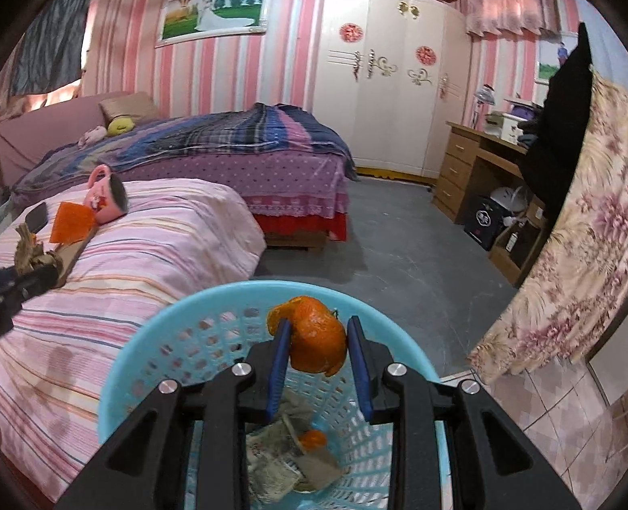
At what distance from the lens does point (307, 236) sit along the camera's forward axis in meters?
1.069

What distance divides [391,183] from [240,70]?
202.3cm

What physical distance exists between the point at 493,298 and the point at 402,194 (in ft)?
4.215

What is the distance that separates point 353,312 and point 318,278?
2.630ft

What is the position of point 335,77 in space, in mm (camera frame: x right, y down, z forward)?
(181, -1531, 1734)

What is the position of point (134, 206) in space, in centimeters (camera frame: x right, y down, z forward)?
(-31.4, -8.6, 34.6)

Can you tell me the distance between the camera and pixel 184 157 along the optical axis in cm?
78.3

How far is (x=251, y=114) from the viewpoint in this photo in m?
1.620

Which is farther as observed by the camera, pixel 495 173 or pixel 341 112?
pixel 341 112

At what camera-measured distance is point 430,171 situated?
2.305m

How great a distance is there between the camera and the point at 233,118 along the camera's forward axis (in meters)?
1.397

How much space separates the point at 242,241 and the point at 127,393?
40.1cm

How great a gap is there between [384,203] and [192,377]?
1772 millimetres

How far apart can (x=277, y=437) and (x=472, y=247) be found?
1.573 metres

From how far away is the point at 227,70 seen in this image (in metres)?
2.020

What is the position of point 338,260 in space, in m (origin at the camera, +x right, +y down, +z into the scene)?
(0.112, 0.023, 1.130)

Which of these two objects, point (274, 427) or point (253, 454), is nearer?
point (253, 454)

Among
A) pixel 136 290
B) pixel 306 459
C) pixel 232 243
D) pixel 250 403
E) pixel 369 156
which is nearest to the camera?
pixel 250 403

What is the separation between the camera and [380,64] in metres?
1.675

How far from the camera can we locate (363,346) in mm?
92

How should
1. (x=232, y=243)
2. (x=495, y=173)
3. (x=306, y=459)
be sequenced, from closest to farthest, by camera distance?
(x=306, y=459) < (x=232, y=243) < (x=495, y=173)

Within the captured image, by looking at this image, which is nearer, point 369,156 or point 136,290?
point 136,290

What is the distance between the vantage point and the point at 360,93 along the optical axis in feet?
6.004
